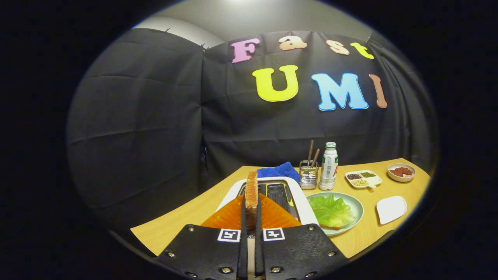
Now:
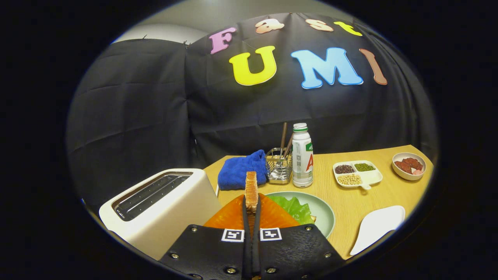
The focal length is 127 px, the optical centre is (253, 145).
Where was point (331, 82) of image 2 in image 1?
[343, 106]
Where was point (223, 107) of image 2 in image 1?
[242, 118]
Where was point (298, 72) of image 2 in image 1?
[317, 94]
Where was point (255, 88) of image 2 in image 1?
[275, 104]
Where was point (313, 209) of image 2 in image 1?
[346, 202]
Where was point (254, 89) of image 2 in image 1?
[274, 104]
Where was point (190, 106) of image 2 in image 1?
[205, 114]
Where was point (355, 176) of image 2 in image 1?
[363, 180]
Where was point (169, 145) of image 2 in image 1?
[181, 151]
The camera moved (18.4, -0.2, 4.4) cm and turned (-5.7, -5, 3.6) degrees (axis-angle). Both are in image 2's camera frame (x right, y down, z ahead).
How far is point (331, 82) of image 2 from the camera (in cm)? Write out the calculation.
Match in image 1: (343, 106)
Lens distortion: too large to triangulate
Estimated depth ≈ 48.4 cm
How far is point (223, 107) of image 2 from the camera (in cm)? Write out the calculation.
Match in image 1: (242, 118)
Lens distortion: too large to triangulate
Estimated depth ≈ 78.8 cm
